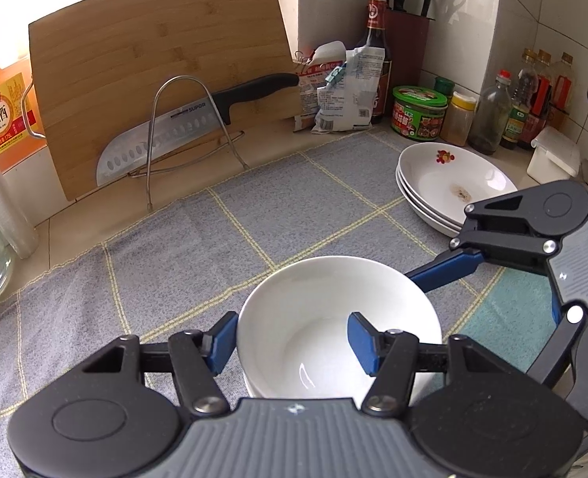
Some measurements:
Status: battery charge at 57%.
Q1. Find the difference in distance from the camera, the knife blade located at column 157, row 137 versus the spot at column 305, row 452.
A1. 0.271 meters

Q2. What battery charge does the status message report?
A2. The reported battery charge is 57%.

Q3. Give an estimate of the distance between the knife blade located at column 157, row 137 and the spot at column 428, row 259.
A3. 0.339 meters

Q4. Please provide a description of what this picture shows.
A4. The picture shows a robotic gripper holding a bowl above a cloth-covered kitchen surface, with a knife, a cutting board, stacked dishes and assorted bottles in the background.

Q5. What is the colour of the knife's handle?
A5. The handle of the knife is black.

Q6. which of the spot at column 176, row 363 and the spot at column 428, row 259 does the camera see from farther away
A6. The spot at column 428, row 259

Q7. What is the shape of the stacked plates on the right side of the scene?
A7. The stacked plates are round.

